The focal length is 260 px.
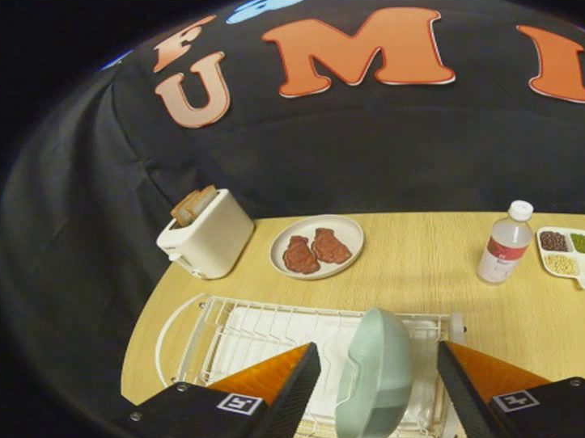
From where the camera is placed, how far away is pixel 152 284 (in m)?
0.87

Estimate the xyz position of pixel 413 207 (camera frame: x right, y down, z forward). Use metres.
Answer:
(0.276, -0.037, 0.571)

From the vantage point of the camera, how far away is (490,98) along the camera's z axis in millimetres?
331

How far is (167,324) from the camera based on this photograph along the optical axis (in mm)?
532

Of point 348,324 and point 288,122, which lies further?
point 288,122

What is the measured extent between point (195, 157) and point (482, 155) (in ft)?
2.41

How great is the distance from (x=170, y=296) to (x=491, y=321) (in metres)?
0.71

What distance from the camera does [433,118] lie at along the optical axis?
416mm

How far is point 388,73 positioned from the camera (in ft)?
1.27

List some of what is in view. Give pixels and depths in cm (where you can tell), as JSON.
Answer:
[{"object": "white wire dish rack", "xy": [251, 334]}, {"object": "pale green plate", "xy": [375, 380]}, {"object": "white cap", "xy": [521, 210], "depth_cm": 22.7}, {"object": "white toaster", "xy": [207, 234], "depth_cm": 53.3}]

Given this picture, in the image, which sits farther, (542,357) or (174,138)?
(174,138)

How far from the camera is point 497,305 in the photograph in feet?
0.97

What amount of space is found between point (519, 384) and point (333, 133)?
552 millimetres

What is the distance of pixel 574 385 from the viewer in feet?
0.10

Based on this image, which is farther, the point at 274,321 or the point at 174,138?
the point at 174,138

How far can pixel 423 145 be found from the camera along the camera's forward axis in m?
0.46

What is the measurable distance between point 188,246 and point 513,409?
0.54 meters

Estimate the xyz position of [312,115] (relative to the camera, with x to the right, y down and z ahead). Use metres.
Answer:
(0.027, -0.246, 0.515)
